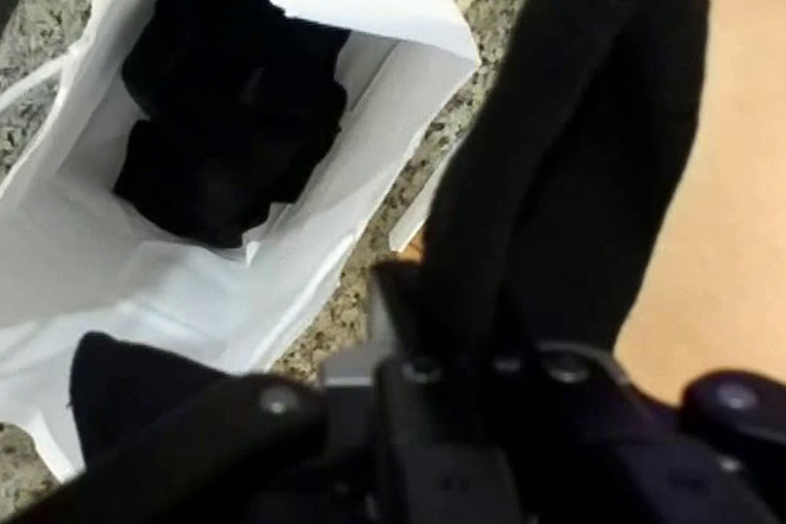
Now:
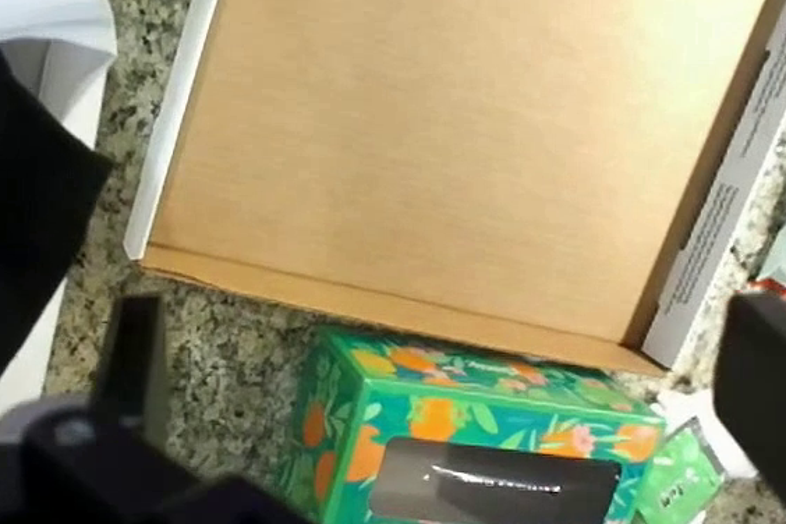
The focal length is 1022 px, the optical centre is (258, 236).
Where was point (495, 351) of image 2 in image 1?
hidden
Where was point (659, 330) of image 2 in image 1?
out of view
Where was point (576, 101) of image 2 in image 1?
out of view
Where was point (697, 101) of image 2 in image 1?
out of view
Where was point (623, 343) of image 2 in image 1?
out of view
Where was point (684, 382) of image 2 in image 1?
out of view
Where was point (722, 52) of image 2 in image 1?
out of view
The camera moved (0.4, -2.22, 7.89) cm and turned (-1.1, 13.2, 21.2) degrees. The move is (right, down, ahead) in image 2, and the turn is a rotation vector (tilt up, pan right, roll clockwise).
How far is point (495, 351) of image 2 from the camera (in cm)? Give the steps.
Same point in image 1: hidden, so can't triangulate
Depth ≈ 71.5 cm
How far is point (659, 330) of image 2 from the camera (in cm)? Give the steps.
Same point in image 1: out of view, so can't triangulate
Depth ≈ 75.2 cm
